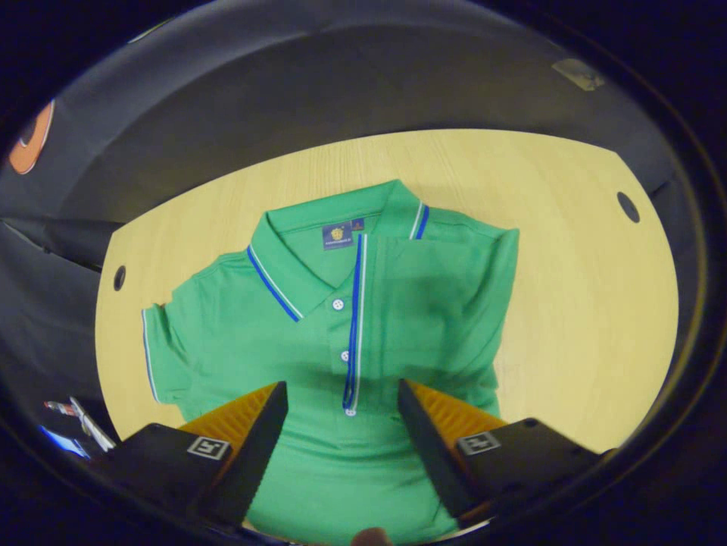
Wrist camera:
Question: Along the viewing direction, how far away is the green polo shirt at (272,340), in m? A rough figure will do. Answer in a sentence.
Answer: The camera sees the green polo shirt at (272,340) at a depth of 0.19 m.

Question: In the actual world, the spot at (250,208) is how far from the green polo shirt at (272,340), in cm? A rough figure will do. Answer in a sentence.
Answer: In the real scene, the spot at (250,208) and the green polo shirt at (272,340) are separated by 18 cm, point to point.

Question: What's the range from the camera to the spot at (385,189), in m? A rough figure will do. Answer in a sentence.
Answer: The spot at (385,189) lies at roughly 0.22 m from the camera.

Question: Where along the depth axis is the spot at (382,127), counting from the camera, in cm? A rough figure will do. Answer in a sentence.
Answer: Along the camera's viewing axis, the spot at (382,127) is 26 cm out.

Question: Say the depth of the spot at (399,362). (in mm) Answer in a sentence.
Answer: From the viewpoint of this photo, the spot at (399,362) is 170 mm away.

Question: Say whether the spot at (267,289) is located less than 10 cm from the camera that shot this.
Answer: no

